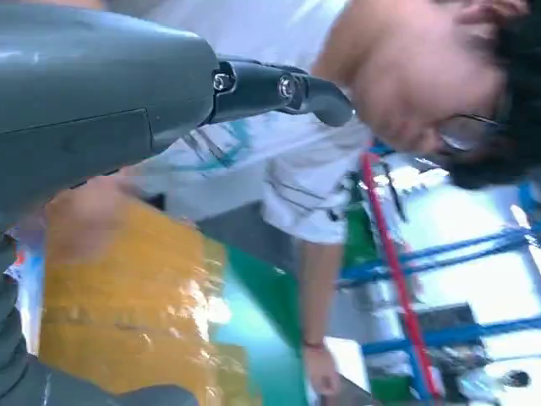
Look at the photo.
> Between pixel column 300, row 338 and pixel column 119, row 375, which is at greater depth?
Pixel column 300, row 338.
> Give the depth of pixel column 320, row 369 relative to the camera. Roughly is fine.
28 in.
> I want to know how far pixel column 44, row 326 is from the camera. Roughly is fine.
11 in.
> Depth to pixel column 330, row 282, please. Roughly is fine.
27 in.
> how far away is pixel column 300, row 338 from pixel column 44, row 326
Roughly is fine.
21 in.
